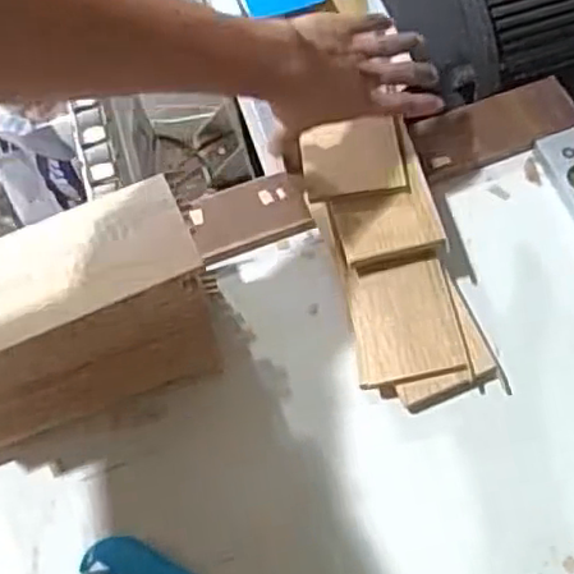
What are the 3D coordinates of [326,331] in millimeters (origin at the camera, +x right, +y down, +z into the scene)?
(39, 43, 738)

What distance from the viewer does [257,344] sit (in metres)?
0.738

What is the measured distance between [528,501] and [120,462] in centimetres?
36.1

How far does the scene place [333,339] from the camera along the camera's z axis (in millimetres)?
733

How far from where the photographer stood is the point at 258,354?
73.3cm

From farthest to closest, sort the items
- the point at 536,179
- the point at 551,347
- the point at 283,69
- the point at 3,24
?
the point at 536,179 > the point at 551,347 > the point at 283,69 > the point at 3,24

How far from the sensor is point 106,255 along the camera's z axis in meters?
0.597

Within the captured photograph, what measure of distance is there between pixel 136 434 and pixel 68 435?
0.198 ft

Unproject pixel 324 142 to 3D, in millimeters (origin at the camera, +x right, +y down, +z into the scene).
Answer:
(35, -134, 716)

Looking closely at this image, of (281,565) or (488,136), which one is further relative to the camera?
(488,136)

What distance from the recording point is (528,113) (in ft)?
2.634

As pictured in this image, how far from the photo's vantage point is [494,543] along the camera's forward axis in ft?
2.067

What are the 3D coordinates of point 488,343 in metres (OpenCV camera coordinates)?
(0.187, 0.052, 0.694)

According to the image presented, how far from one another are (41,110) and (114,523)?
76.3cm

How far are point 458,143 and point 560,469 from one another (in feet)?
1.147

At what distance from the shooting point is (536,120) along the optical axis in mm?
800

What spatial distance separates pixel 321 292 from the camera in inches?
29.78

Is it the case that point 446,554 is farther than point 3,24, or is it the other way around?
point 446,554

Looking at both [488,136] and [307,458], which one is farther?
[488,136]

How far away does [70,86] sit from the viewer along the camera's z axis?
459 millimetres

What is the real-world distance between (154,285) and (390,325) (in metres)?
0.220

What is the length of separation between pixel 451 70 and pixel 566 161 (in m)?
0.194

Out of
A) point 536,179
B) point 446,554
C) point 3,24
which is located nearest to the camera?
point 3,24
